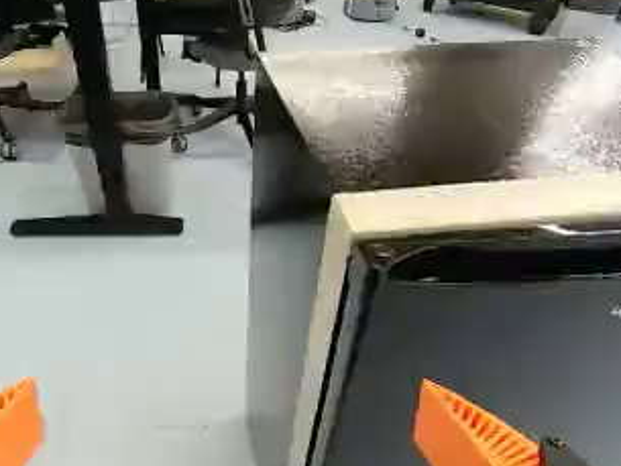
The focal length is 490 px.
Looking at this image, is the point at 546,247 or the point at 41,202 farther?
the point at 41,202

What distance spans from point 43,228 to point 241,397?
2.972ft

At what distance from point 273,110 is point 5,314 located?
109.3cm

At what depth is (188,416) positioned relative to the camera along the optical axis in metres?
1.047

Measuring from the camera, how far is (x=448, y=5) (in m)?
4.519

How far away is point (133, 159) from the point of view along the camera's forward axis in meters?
1.454

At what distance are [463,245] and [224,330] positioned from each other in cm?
100.6

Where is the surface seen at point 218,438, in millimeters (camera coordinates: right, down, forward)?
(-199, 453, 1014)

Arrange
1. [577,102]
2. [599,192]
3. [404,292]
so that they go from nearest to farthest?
1. [404,292]
2. [599,192]
3. [577,102]

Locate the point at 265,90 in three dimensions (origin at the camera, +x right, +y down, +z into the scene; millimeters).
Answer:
(-56, -169, 599)

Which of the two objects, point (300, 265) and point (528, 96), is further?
point (528, 96)

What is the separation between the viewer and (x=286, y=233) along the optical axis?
1.770 feet

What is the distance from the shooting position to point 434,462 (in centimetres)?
17.2

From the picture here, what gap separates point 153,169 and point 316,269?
1206mm

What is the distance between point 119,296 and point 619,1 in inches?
159.54

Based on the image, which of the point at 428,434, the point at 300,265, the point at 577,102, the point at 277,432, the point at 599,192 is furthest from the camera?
the point at 277,432

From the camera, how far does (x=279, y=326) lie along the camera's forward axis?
60.5 centimetres

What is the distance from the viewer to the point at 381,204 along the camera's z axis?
0.378 meters

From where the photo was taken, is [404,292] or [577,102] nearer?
[404,292]

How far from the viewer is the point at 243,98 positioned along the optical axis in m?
2.117

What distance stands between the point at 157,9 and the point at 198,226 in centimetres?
82.2

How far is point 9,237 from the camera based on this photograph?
1483mm

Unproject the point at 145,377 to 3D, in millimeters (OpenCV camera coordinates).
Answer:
(-401, 353, 1116)
